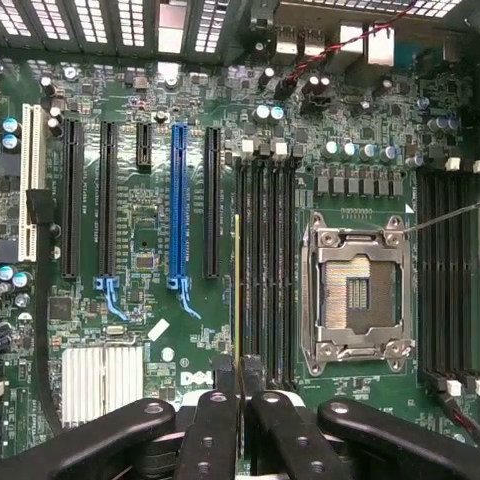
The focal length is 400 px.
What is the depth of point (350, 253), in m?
0.250
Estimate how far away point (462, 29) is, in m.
0.238
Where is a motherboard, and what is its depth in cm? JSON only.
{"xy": [236, 207], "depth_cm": 24.3}
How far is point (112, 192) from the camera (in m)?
0.228
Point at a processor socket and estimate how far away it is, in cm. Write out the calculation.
Location: (354, 270)
Edge pixels: (353, 230), (358, 360)
Apparent span = √((358 - 353)² + (360 - 230)²) = 130 px
Real span ≈ 8.3 cm
Depth = focal length · real span / apparent span = 400 · 8.3 / 130 = 25.5 cm
